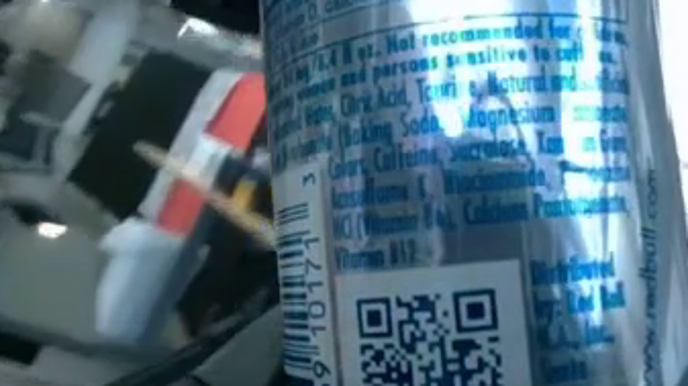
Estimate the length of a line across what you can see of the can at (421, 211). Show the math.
True size ≈ 4.6 cm
Edges: (279, 221), (680, 194)
Size in pixels = sqrt((680 - 279)^2 + (221 - 194)^2) = 402 px
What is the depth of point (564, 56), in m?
0.069
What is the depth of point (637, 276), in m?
0.071
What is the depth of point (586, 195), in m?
0.069
